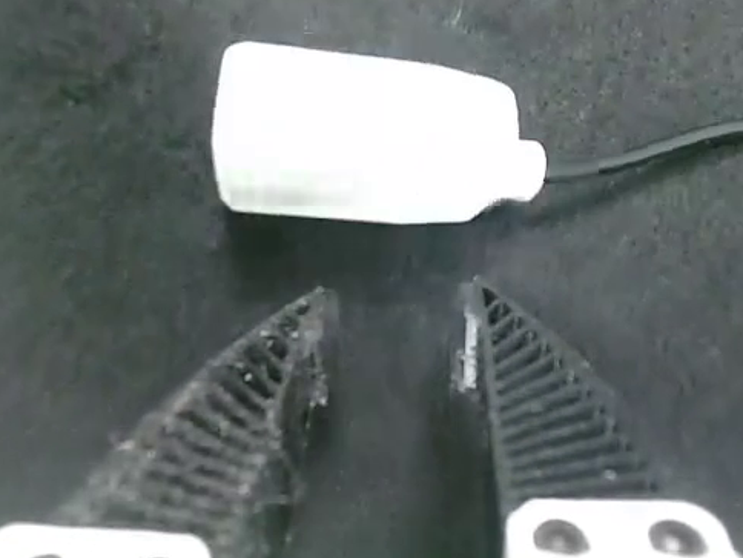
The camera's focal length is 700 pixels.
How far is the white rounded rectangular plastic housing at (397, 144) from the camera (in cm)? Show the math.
Physical size ≈ 5.7 cm
Edges: (212, 122), (546, 162)
Size in the image = √((546 − 212)² + (162 − 122)²) = 336 px
Depth = focal length × physical size ÷ size in the image = 700 × 5.7 ÷ 336 = 11.9 cm
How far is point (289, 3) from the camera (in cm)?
13.8
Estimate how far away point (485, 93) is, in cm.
12.0
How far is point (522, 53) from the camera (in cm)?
14.2
